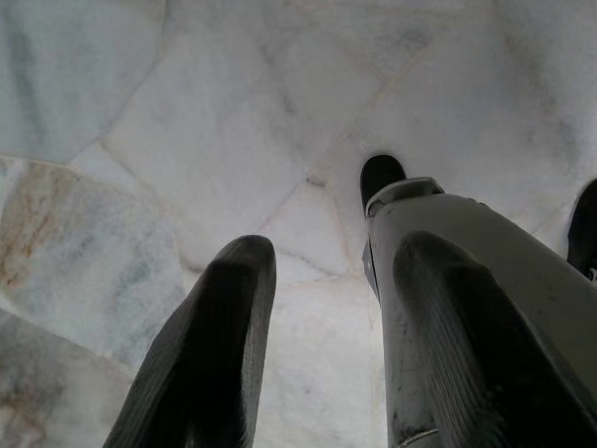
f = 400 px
The camera depth at point (360, 28) is 23.7 in.
Between point (93, 49) and point (27, 426), the distance is 30.0 in.
The camera sees point (27, 426) at a depth of 33.2 in.
Relative to the camera, point (106, 6) sits at a depth of 26.2 in.
In the comparison between point (141, 320) and point (463, 113), the closer to the camera is point (463, 113).
